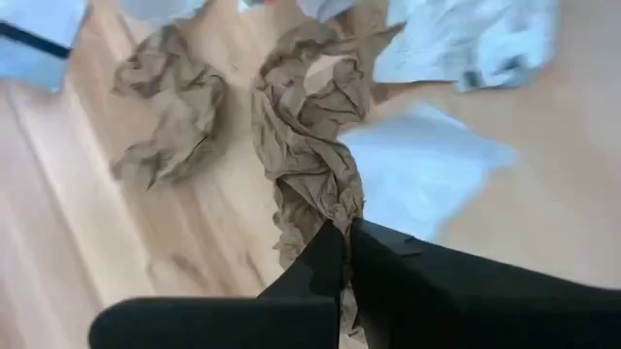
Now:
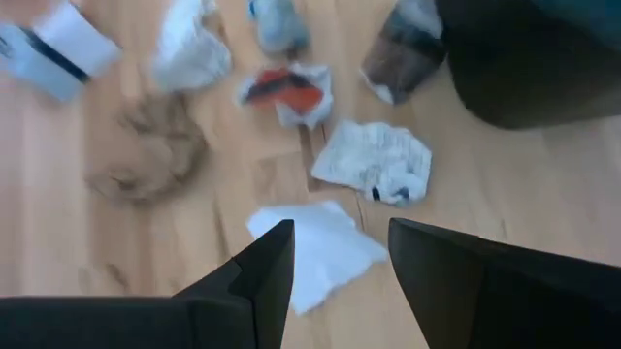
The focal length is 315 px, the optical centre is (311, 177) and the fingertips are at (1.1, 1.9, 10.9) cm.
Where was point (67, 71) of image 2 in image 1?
[44, 51]
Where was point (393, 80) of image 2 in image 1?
out of view
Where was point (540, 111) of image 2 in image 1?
out of view
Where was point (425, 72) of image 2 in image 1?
out of view
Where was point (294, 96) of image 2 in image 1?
out of view
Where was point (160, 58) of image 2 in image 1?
out of view
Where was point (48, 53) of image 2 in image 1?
[14, 36]
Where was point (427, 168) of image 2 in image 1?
[548, 12]
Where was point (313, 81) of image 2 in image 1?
out of view
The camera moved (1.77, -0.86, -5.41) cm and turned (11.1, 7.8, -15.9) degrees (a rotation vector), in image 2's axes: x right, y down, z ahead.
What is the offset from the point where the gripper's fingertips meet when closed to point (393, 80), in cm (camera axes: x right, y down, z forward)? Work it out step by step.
In image 1: out of view, so can't triangulate
Estimated depth ≈ 22.7 cm
Right of the camera = (x - centre x) × depth / focal length = (393 - 311) × 22.7 / 315 = 5.9 cm
Down from the camera = (y - centre y) × depth / focal length = (80 - 177) × 22.7 / 315 = -7.0 cm
From the fingertips = (right, down, depth) - fingertips = (5.9, -7.0, 22.7) - (1.1, 1.9, 10.9) = (4.8, -8.9, 11.8) cm
Between the fingers? no
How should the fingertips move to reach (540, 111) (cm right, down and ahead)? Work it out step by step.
In image 1: out of view, so can't triangulate
Estimated depth ≈ 19.3 cm
Right of the camera ≈ 14.2 cm
Down from the camera ≈ -4.1 cm
From the fingertips = (right, down, depth) - fingertips = (14.2, -4.1, 19.3) - (1.1, 1.9, 10.9) = (13.1, -6.0, 8.4) cm
Between the fingers? no
